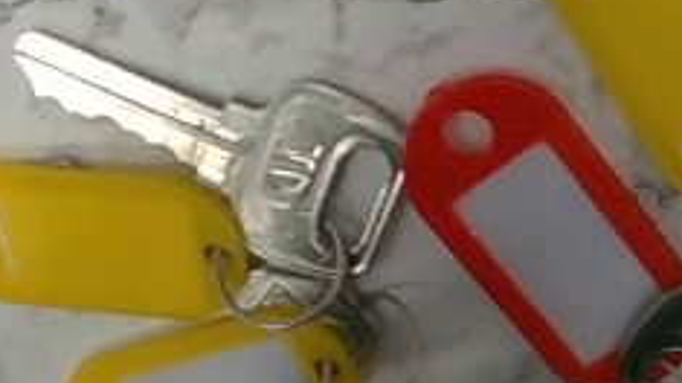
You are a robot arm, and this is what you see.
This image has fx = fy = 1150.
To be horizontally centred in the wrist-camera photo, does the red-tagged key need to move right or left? Left.
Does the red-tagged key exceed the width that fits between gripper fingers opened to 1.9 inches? No.
